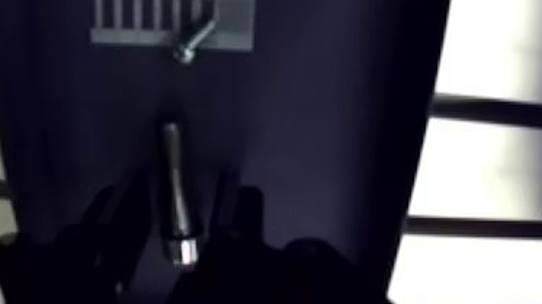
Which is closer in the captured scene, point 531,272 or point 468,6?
point 468,6

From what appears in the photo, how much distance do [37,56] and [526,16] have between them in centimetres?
15.8

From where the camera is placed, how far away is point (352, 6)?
0.157 metres

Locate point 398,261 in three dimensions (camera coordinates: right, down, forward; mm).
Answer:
(50, 43, 214)

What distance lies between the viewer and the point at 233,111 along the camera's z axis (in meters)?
0.175

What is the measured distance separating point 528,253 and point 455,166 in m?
0.059

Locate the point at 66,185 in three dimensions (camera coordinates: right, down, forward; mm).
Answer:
(-74, 12, 192)

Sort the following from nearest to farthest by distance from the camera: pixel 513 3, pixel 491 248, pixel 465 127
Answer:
1. pixel 513 3
2. pixel 465 127
3. pixel 491 248

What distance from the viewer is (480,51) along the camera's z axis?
169mm

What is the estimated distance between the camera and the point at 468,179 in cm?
19.4

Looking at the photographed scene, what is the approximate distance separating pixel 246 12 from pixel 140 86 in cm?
4.1

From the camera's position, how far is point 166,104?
17.4 centimetres

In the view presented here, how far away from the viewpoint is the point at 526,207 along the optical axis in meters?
0.199

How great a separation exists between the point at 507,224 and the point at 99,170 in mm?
158

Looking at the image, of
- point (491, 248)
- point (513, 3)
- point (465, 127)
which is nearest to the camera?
point (513, 3)

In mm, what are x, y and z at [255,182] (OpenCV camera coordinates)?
(-5, 10, 188)

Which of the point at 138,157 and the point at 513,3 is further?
the point at 138,157

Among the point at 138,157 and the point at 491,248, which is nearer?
the point at 138,157

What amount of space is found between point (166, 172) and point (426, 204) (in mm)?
94

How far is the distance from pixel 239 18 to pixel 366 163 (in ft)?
0.209

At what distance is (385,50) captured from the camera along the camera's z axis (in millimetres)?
163

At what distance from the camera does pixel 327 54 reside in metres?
0.165

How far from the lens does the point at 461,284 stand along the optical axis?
0.220m
